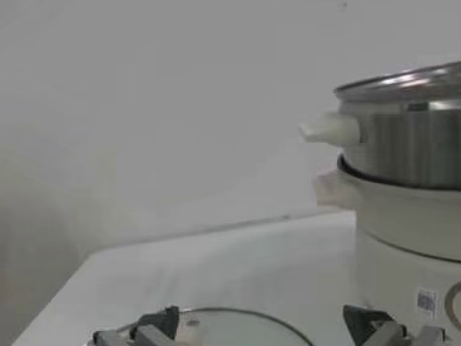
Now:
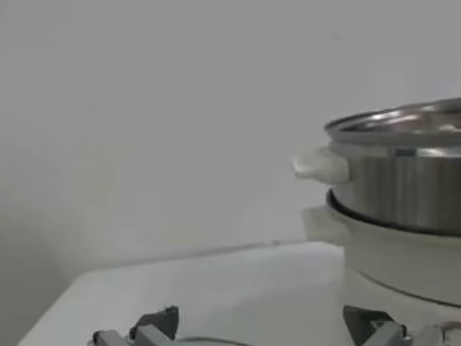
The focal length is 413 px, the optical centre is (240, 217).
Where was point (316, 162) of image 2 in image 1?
[325, 125]
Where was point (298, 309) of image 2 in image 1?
[311, 278]
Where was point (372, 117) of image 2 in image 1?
[384, 81]
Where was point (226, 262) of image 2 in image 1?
[237, 237]
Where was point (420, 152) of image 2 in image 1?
[432, 105]
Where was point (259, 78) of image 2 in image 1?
[266, 49]
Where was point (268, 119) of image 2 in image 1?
[276, 91]
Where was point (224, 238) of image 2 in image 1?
[235, 214]
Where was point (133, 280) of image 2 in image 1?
[145, 256]
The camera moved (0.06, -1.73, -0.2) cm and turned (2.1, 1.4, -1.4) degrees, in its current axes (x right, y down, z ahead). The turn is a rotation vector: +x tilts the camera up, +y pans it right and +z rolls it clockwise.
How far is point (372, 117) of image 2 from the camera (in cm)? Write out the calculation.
In image 1: (384, 81)
Lens distortion: small
Corrected for the turn = (384, 81) rotated by (-2.1, -1.4, 1.4) degrees = (374, 102)
Parallax in y = 102 - 117 = -15 px
Pixels from centre = 102 - 217 = -115 px
Depth = (focal length * move down - pixels from centre * move ahead) / parallax = (413 * (-1.73) - (-115) * (-0.2)) / (-15) = (-714.49 - 23) / (-15) = -737.49 / (-15) = 49.2 cm
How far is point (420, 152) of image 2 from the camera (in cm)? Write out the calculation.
In image 1: (432, 105)
Lens distortion: small
Corrected for the turn = (432, 105) rotated by (-2.1, -1.4, 1.4) degrees = (421, 127)
Parallax in y = 127 - 152 = -25 px
Pixels from centre = 127 - 217 = -90 px
Depth = (focal length * move down - pixels from centre * move ahead) / parallax = (413 * (-1.73) - (-90) * (-0.2)) / (-25) = (-714.49 - 18) / (-25) = -732.49 / (-25) = 29.3 cm
